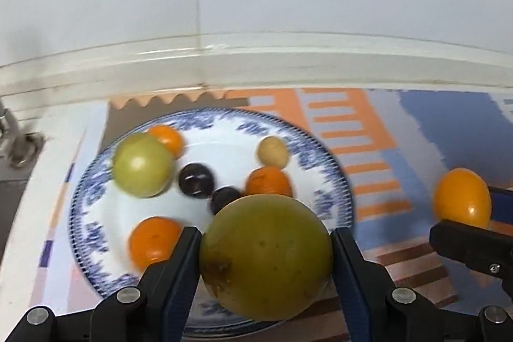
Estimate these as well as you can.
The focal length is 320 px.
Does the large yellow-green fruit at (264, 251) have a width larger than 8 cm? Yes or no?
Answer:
No.
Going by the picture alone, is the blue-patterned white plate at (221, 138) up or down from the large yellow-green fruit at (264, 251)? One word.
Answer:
Up.
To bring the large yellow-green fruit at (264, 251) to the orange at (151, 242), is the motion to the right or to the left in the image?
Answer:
Left.
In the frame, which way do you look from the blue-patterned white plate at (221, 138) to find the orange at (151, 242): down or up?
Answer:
Down.
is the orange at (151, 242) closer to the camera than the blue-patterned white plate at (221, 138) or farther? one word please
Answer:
Closer.
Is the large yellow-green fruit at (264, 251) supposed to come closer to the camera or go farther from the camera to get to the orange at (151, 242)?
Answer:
Farther.
